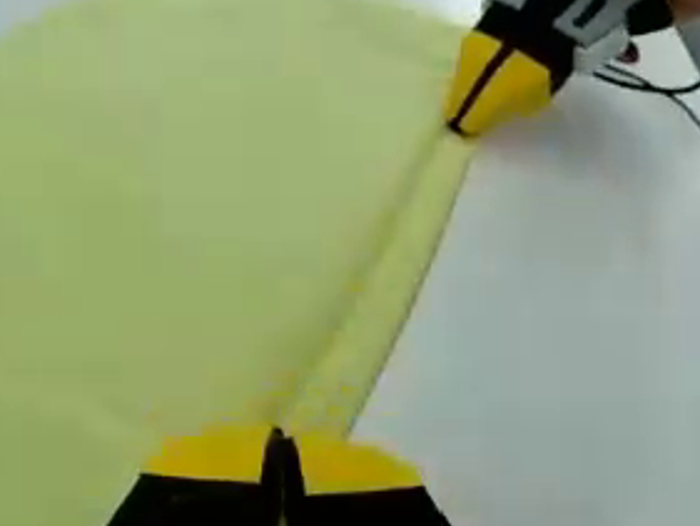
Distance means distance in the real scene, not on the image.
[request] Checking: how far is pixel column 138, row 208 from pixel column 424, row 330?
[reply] Looks like 9.7 cm.
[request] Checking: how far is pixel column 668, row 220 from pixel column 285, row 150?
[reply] Looks like 20.6 cm.
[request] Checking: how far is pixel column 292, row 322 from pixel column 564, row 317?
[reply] Looks like 10.1 cm.
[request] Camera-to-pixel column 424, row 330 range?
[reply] Roughly 16.4 cm from the viewpoint.
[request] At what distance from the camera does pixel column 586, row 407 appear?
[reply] About 16.0 cm.
